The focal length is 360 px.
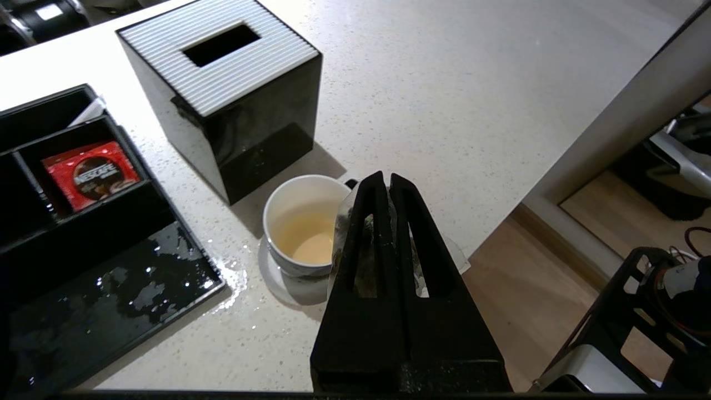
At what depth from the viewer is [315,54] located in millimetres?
341

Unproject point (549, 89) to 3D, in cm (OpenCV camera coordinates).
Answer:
(32.1, -19.3, 59.8)

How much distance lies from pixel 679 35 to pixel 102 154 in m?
1.083

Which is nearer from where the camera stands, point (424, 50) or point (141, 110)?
point (141, 110)

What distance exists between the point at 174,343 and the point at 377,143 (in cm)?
33.3

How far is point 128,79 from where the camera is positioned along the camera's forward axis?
48.1 centimetres

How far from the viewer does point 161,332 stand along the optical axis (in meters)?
0.347

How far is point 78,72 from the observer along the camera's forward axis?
46.9cm

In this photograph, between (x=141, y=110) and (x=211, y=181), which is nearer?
(x=211, y=181)

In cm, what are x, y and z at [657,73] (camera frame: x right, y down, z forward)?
(70.4, -30.8, 83.6)

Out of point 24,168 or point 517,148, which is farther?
point 517,148

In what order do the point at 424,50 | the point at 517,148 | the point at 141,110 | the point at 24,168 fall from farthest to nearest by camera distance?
the point at 424,50, the point at 517,148, the point at 141,110, the point at 24,168

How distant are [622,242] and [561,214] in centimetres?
39.4

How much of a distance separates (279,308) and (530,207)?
1174mm

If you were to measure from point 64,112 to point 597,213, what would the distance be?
5.471 feet

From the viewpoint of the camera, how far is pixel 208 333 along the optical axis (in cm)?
35.4

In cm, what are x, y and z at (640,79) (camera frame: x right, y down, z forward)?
(68.5, -30.4, 86.3)

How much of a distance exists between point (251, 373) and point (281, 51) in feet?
1.009

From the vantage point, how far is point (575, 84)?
60.9 cm

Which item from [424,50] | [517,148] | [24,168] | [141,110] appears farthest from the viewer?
[424,50]

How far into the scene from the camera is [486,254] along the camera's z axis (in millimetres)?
1285

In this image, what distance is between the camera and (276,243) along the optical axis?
0.348m

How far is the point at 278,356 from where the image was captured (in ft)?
1.167
